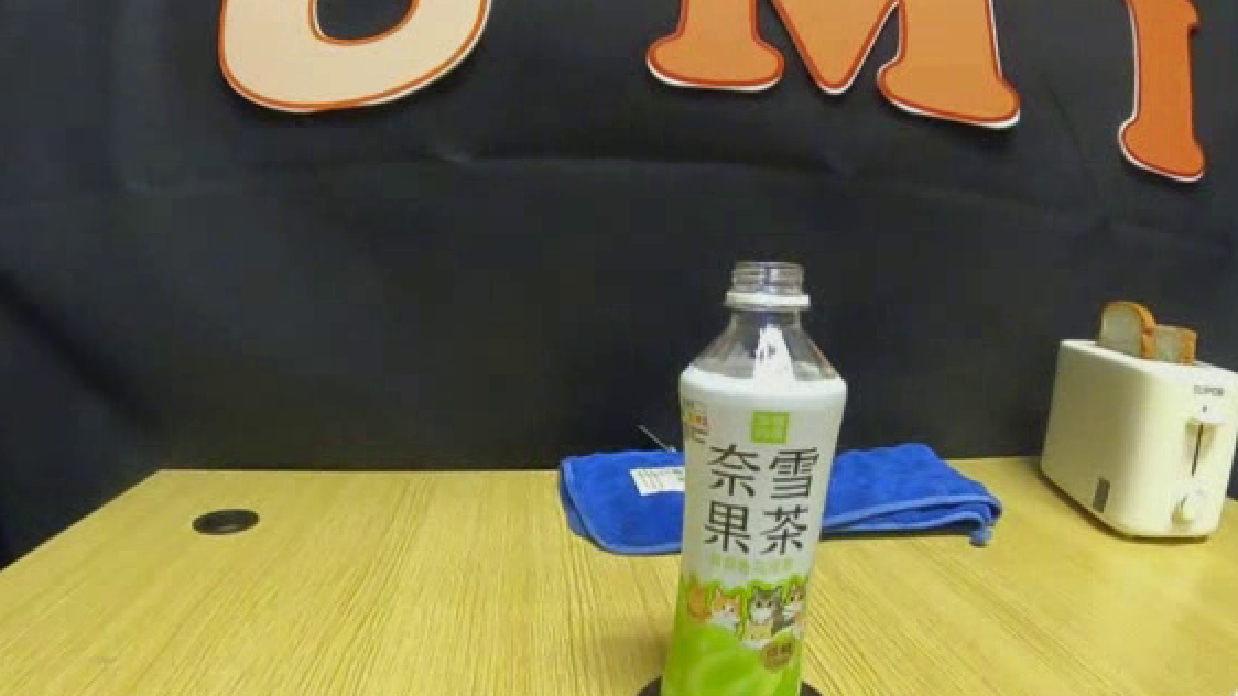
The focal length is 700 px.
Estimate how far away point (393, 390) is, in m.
0.712
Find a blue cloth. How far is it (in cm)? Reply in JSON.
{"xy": [897, 490], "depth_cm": 55.1}
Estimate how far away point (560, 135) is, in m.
0.621
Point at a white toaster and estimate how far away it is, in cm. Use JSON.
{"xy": [1142, 412], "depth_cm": 47.1}
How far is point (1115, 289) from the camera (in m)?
0.654
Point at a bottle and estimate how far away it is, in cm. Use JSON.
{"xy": [761, 390], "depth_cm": 24.4}
